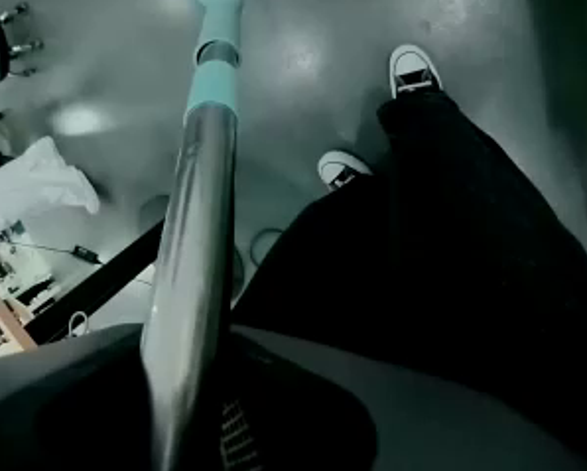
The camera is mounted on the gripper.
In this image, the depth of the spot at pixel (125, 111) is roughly 88 centimetres.
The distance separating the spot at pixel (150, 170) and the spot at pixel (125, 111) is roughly 25 centimetres.
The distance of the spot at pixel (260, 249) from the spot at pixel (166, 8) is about 83 centimetres.
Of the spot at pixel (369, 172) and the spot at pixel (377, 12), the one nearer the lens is the spot at pixel (377, 12).
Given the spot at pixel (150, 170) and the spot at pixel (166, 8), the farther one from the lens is the spot at pixel (150, 170).
